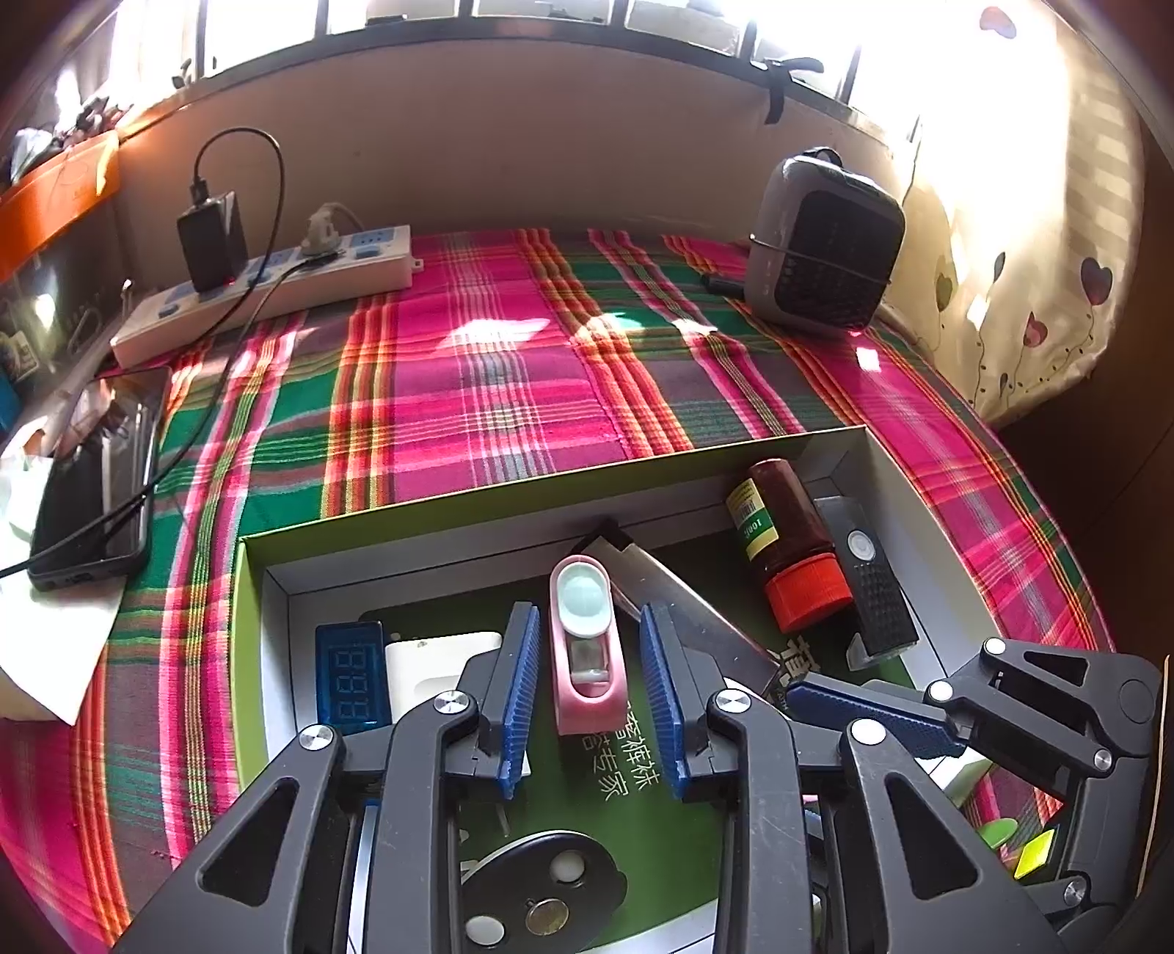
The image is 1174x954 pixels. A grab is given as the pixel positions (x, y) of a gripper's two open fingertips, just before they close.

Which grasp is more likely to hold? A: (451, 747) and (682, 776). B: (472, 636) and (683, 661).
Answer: B

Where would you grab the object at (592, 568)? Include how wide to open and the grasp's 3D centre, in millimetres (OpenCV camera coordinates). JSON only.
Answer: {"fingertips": [[510, 658], [646, 652]], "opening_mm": 41, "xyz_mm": [-2, 46, 127]}

